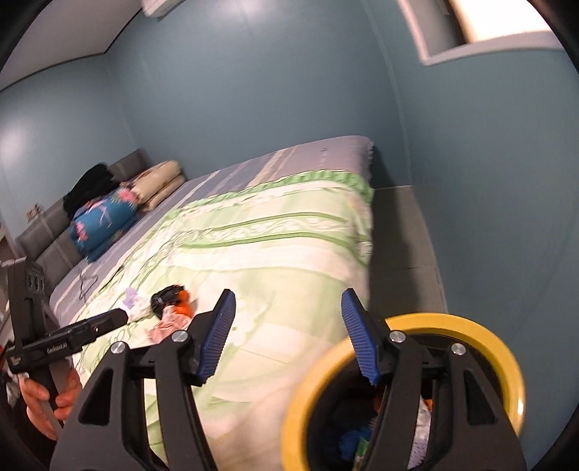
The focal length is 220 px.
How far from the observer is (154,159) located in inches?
84.18

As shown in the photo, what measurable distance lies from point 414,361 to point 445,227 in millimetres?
889

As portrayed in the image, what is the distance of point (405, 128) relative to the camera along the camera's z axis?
4.180 feet

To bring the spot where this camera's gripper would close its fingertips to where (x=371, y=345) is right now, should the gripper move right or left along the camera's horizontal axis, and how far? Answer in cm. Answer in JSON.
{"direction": "right", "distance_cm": 3.1}

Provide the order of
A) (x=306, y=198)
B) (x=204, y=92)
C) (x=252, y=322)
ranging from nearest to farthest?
(x=252, y=322) < (x=306, y=198) < (x=204, y=92)

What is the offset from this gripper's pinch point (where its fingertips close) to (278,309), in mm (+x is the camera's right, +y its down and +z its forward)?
(-20, 84, 220)

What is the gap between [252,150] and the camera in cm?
177.8

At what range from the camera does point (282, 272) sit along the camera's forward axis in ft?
1.364

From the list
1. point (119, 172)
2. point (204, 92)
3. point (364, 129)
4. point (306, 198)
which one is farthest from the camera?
point (119, 172)

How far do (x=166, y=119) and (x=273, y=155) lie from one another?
4.225 ft

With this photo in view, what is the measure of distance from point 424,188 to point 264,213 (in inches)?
37.24

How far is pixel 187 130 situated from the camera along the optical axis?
5.920 ft

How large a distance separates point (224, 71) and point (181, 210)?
1228 millimetres

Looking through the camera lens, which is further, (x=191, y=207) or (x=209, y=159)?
(x=209, y=159)

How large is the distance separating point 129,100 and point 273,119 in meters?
1.866

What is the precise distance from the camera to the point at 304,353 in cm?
28.2

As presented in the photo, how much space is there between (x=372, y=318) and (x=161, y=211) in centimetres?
172.8

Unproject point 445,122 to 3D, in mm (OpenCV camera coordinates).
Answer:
(494, -357, 506)

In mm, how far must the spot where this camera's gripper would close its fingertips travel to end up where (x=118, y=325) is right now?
180

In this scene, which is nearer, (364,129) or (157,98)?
(364,129)

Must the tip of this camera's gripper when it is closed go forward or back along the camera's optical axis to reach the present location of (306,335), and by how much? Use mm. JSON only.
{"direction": "forward", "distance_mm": 175}

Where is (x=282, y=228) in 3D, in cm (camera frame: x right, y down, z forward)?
(-1.7, -1.9, 55.3)

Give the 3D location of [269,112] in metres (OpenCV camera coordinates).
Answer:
(-0.158, -0.955, 1.537)

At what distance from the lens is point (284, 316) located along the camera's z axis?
33.4 centimetres

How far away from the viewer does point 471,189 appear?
431 millimetres

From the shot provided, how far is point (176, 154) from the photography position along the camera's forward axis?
2.017 meters
